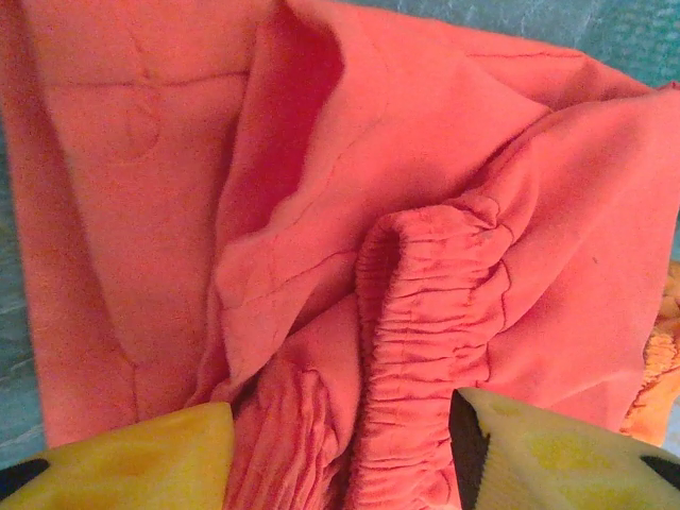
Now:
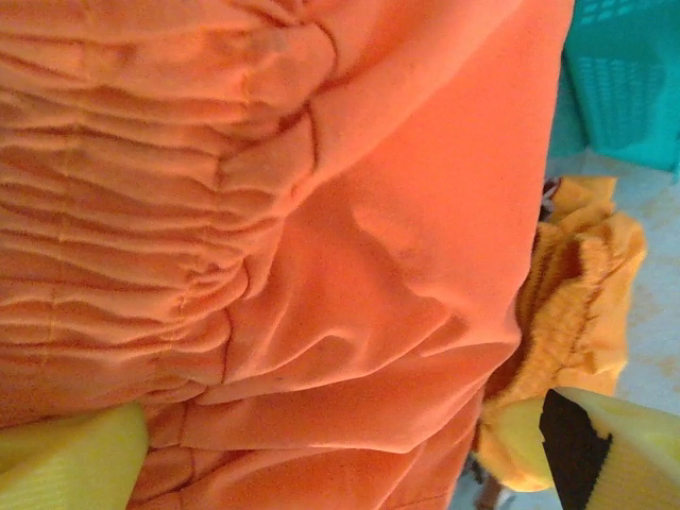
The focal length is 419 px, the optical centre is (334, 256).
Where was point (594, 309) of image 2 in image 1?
[641, 400]
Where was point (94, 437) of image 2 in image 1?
on the gripper
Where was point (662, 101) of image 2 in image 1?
out of view
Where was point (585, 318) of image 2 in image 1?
[630, 405]
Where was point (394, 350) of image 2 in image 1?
hidden
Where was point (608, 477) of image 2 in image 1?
on the gripper
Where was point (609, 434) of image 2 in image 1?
on the gripper
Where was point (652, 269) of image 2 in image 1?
out of view
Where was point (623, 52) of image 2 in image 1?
out of view
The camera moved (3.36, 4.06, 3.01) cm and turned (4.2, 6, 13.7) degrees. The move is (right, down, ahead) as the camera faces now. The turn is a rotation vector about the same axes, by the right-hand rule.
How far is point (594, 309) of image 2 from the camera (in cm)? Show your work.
In image 1: (641, 400)
Lens distortion: small
With the camera's turn undone = (641, 400) rotated by (-4.2, -6, -13.7) degrees = (611, 354)
Shift in y = 354 - 309 = 45 px
Pixels from centre = 354 - 256 = 98 px
Depth = (focal length × move down - pixels from centre × move ahead) / shift = (419 × 4.06 - 98 × 3.01) / 45 = (1701.14 - 294.98) / 45 = 1406.16 / 45 = 31.2 cm
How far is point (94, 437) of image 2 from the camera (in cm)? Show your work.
In image 1: it moves with the camera, so can't triangulate
Depth ≈ 7.7 cm
